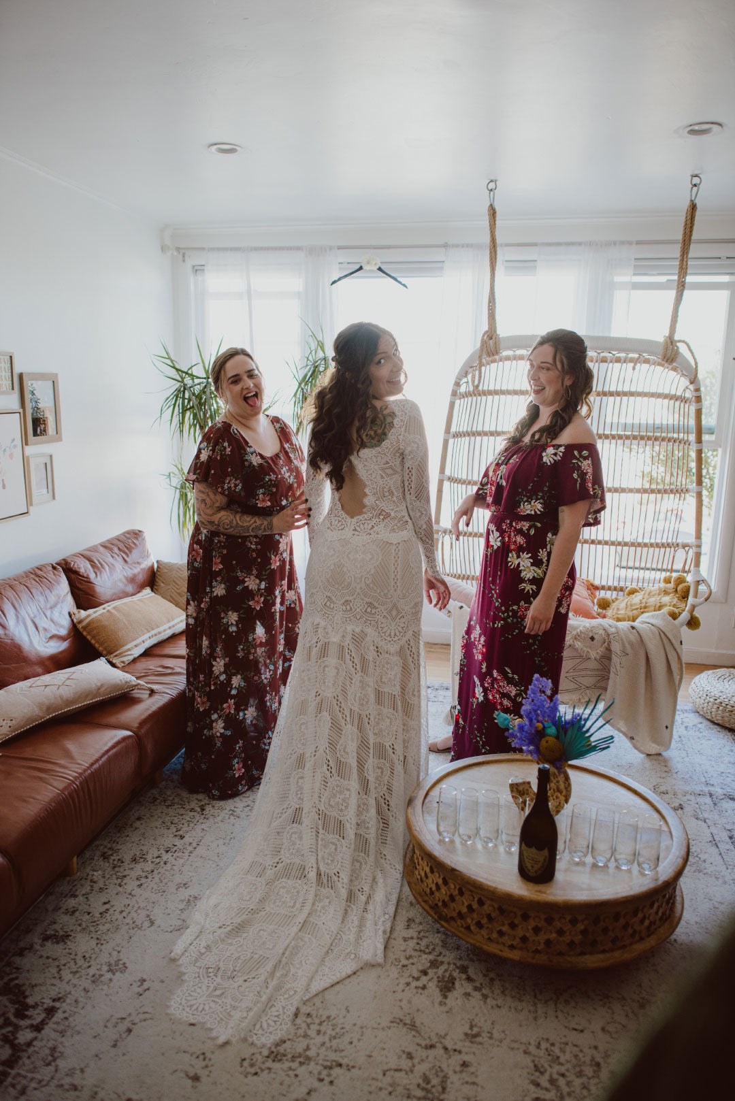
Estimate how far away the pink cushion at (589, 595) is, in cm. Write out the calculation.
Edge pixels: (587, 579), (587, 618)
Actual size ≈ 18.5 cm
Size in pixels = 618 − 579 = 39 px
Focal length ≈ 730 px
Distance = focal length × actual size ÷ size in pixels = 730 × 18.5 ÷ 39 = 346.3 cm
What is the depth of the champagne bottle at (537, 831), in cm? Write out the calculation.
Edge pixels: (544, 764), (535, 883)
Actual size ≈ 28.8 cm
Size in pixels = √((544 − 535)² + (883 − 764)²) = 119 px
Distance = focal length × actual size ÷ size in pixels = 730 × 28.8 ÷ 119 = 176.7 cm
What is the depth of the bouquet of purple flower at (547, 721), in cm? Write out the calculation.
Edge pixels: (495, 711), (590, 755)
Actual size ≈ 25.0 cm
Size in pixels = √((590 − 495)² + (755 − 711)²) = 105 px
Distance = focal length × actual size ÷ size in pixels = 730 × 25.0 ÷ 105 = 173.8 cm
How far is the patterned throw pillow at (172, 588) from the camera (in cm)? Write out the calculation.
Edge pixels: (181, 562), (182, 610)
Actual size ≈ 23.4 cm
Size in pixels = √((182 − 181)² + (610 − 562)²) = 48 px
Distance = focal length × actual size ÷ size in pixels = 730 × 23.4 ÷ 48 = 355.9 cm
